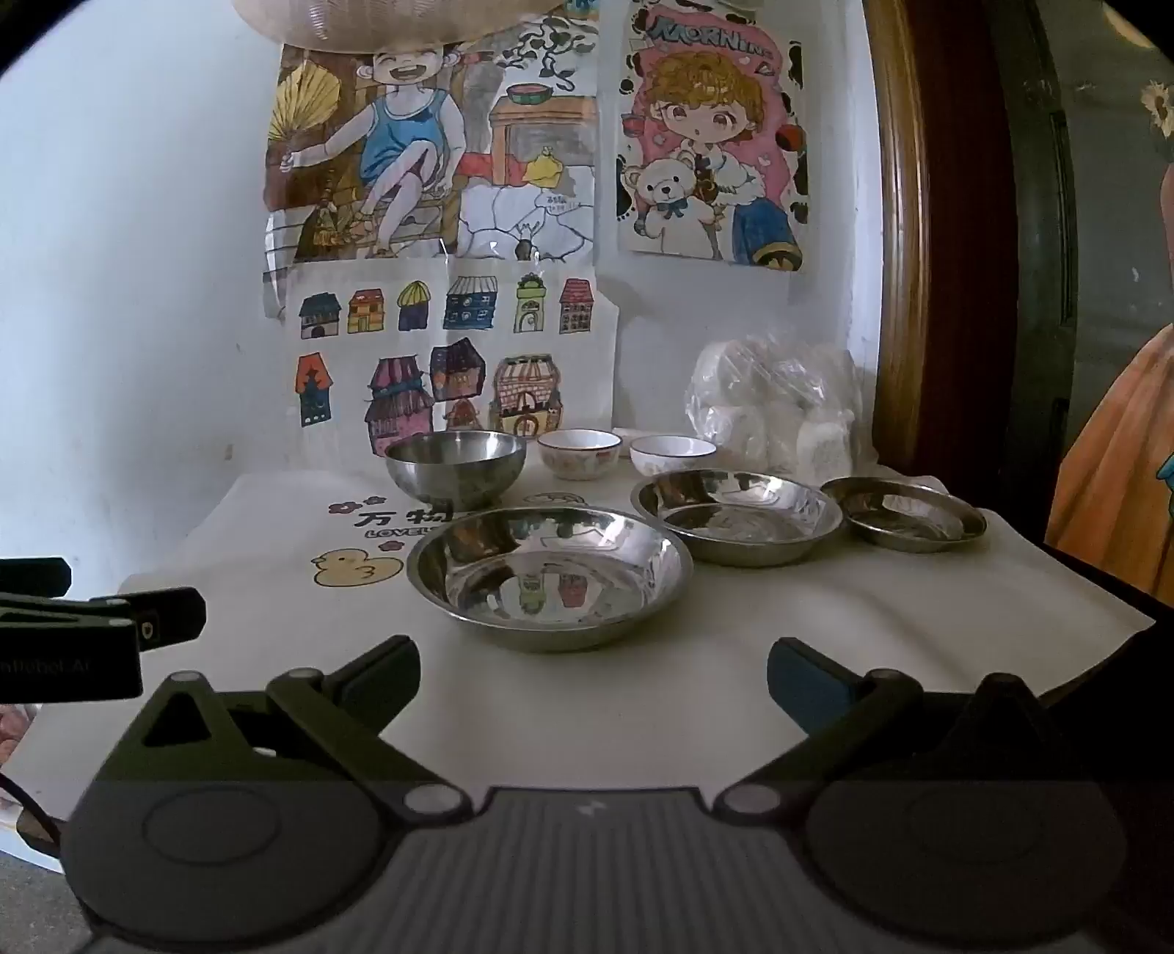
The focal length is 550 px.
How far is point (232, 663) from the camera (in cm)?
23.8
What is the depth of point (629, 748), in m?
0.210
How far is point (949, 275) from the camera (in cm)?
51.8
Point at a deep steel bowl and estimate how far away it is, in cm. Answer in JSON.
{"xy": [450, 468], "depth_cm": 41.5}
